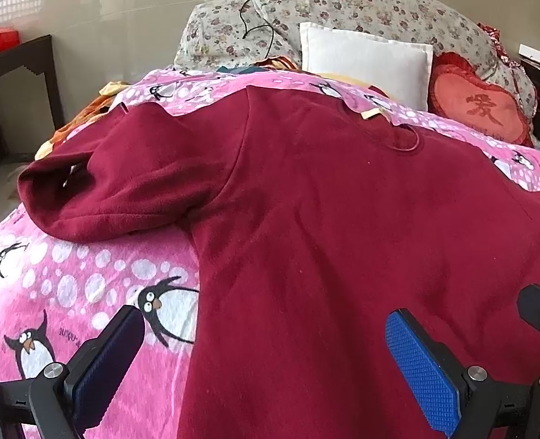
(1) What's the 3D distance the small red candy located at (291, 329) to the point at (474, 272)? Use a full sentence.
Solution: I can't find the small red candy in this picture.
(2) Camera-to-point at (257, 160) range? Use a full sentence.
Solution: As far as I can tell, the point at (257, 160) is 259 millimeters from the camera.
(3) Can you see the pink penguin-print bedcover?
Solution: Yes
